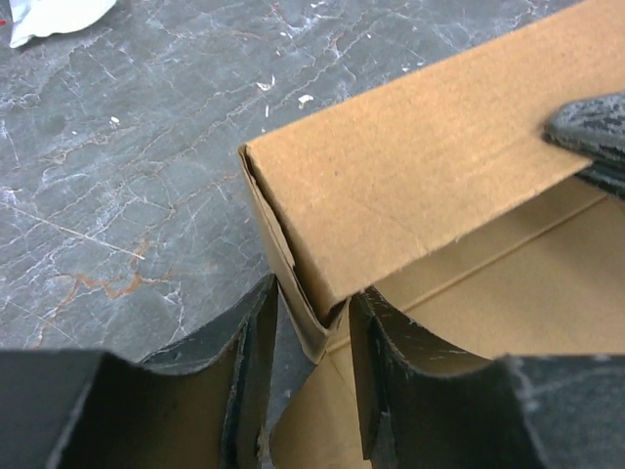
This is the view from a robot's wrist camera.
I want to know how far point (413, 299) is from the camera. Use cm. About 18 cm
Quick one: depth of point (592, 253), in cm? About 19 cm
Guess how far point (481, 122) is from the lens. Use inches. About 4 in
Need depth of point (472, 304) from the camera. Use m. About 0.18 m
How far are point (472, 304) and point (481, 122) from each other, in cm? About 10 cm
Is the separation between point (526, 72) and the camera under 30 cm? Yes
